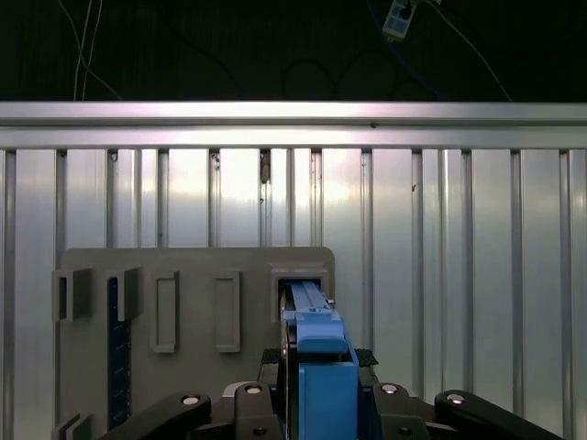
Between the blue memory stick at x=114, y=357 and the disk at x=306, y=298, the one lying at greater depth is the blue memory stick.
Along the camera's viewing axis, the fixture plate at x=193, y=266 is 27 cm out.
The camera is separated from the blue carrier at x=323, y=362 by 13 cm.
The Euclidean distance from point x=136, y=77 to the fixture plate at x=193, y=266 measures 107 cm.
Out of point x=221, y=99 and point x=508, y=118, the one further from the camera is point x=221, y=99.
